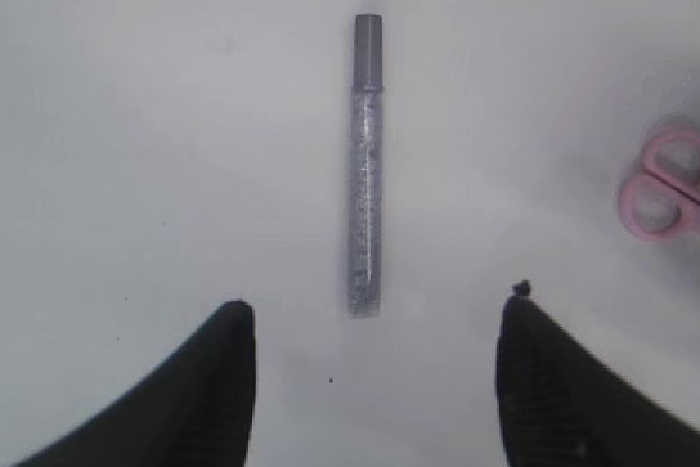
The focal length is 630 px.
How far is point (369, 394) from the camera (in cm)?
28.1
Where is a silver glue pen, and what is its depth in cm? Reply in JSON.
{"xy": [364, 166], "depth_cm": 26.5}
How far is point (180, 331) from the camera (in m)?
0.272
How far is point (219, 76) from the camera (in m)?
0.269
